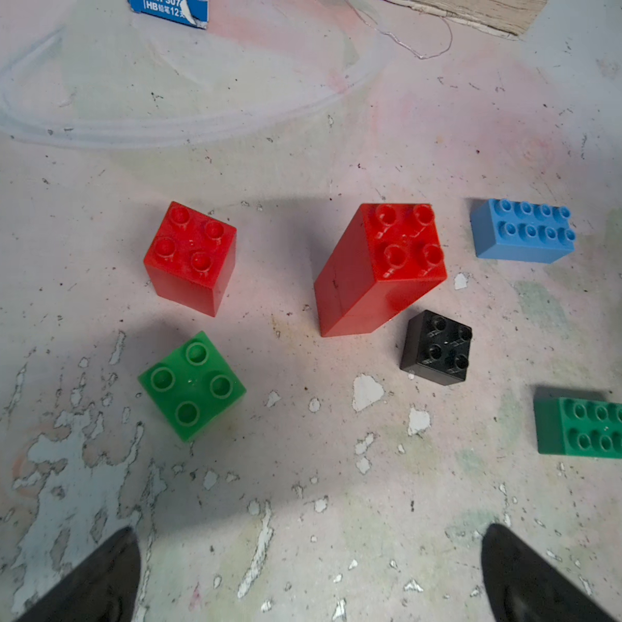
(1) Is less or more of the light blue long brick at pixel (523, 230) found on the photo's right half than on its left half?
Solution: more
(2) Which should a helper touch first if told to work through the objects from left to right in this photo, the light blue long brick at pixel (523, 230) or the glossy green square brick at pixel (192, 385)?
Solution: the glossy green square brick
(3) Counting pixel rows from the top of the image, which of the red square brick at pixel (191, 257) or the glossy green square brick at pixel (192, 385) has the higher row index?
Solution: the glossy green square brick
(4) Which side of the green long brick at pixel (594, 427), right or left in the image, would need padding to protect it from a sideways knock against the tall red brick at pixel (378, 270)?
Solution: left
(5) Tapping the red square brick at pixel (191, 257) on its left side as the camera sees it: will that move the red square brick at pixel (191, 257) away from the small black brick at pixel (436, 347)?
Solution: no
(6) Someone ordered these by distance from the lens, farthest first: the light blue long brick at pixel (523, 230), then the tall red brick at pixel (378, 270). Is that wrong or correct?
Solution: correct
